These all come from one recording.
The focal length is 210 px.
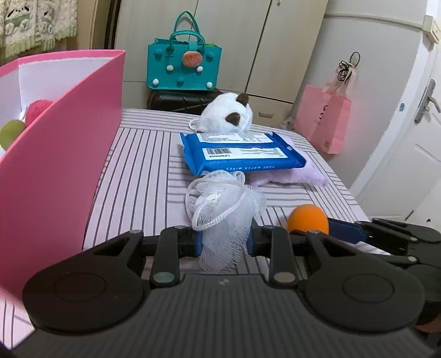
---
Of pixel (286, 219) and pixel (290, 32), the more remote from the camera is pixel (290, 32).
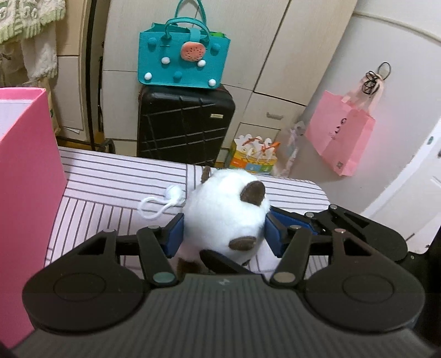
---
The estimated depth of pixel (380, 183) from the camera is 58.2 cm.
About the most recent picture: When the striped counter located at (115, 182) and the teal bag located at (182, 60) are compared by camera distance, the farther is the teal bag.
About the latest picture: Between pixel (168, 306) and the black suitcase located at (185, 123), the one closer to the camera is pixel (168, 306).
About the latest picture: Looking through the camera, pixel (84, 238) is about 14.7 cm away.
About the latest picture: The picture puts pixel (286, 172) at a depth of 113.1 cm.
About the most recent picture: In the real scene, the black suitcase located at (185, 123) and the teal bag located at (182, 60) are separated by 22.6 cm, point to point.
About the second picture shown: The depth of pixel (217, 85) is 69.7 cm.
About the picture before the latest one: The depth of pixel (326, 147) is 82.1 cm.
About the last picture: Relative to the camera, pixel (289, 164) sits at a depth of 109.5 cm.
